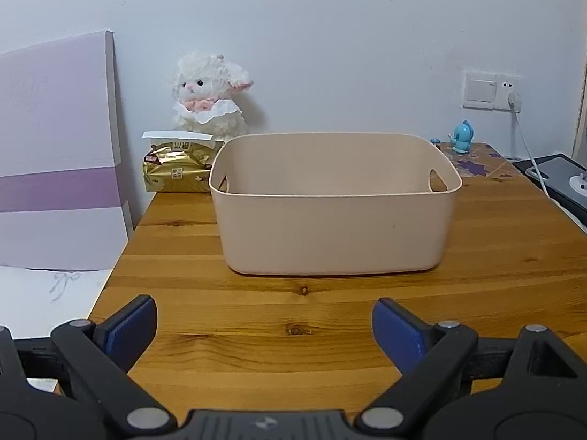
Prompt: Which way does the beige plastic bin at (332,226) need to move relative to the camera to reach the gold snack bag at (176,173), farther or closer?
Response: farther

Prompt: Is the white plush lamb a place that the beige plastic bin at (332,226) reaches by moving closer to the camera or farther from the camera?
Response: farther

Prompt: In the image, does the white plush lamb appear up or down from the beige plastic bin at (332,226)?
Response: up

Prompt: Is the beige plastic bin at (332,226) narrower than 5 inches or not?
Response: no

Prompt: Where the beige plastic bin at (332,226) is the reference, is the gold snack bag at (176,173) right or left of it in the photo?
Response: left

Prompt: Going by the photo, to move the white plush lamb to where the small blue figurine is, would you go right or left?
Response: right

